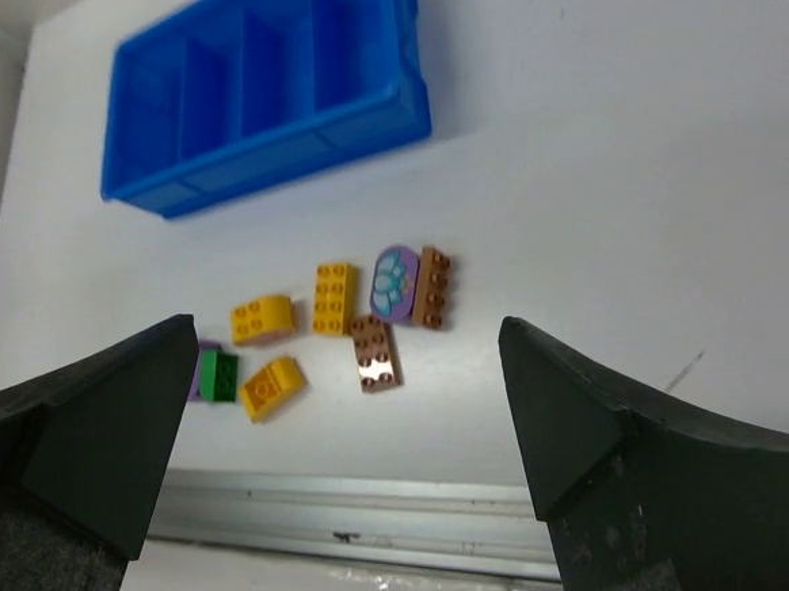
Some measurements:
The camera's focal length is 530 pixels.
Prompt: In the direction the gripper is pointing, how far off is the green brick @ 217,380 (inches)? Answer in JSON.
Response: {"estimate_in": 6.1}

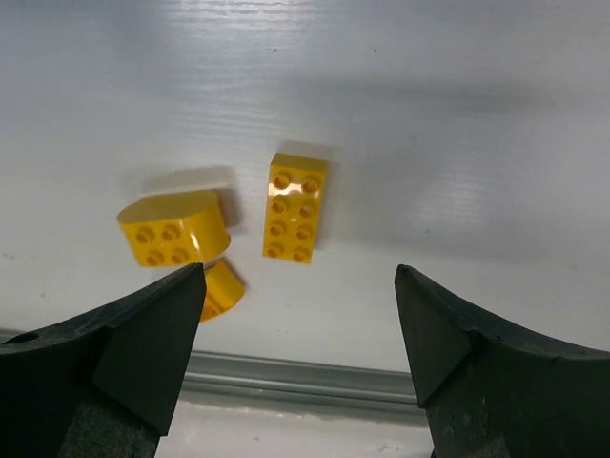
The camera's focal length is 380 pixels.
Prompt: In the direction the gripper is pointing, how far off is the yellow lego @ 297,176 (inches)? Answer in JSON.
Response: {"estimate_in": 2.9}

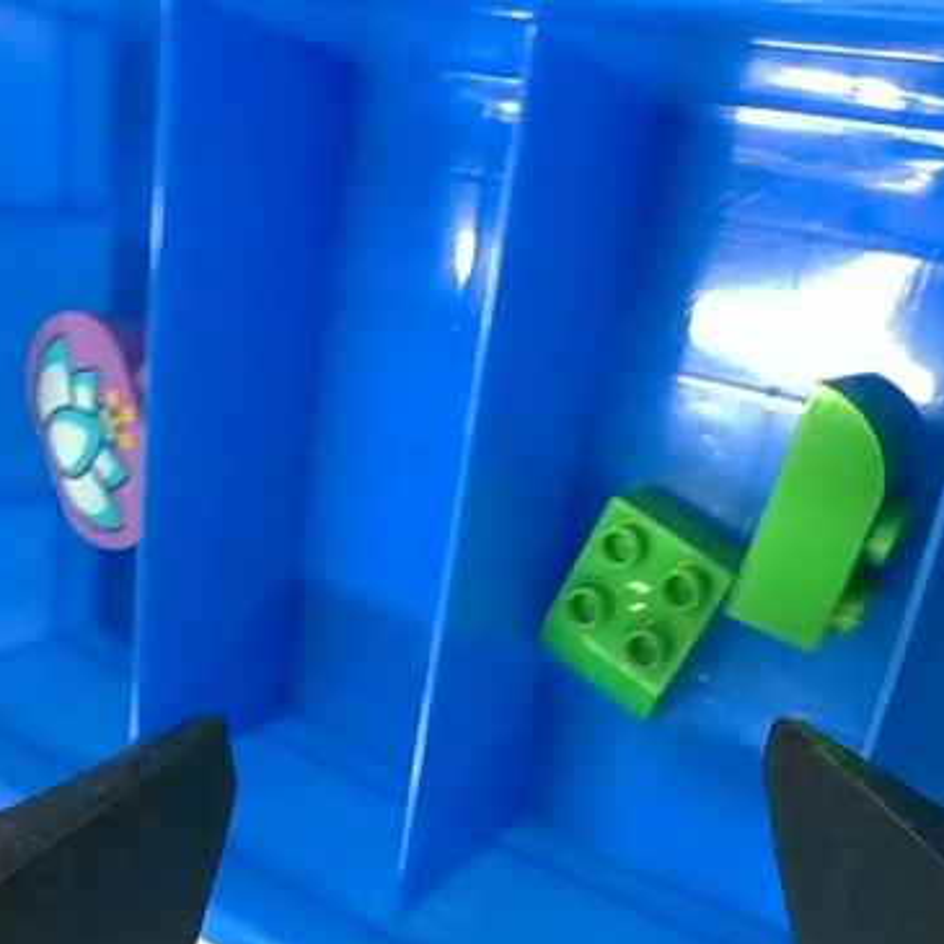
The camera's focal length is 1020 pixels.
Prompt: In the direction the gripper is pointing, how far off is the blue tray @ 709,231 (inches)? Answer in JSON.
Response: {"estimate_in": 4.6}

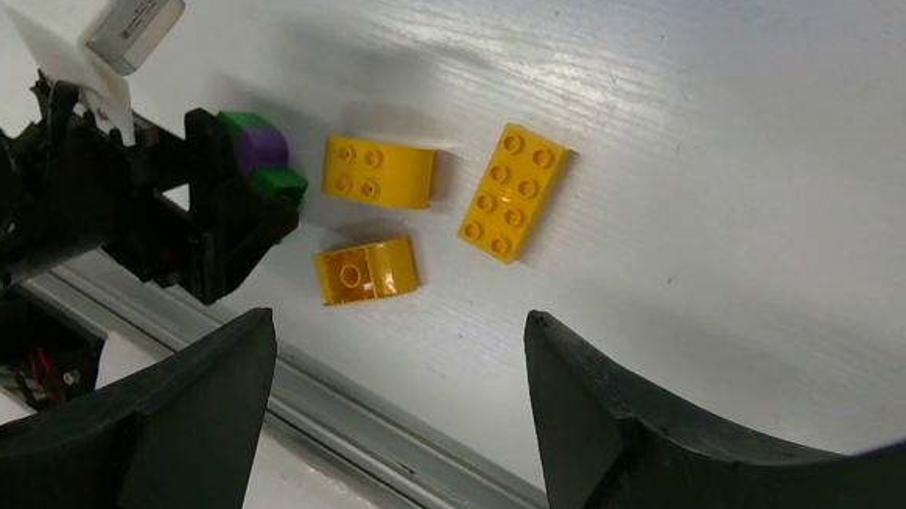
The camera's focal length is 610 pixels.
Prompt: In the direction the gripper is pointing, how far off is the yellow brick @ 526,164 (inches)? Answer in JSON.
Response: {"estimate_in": 5.5}

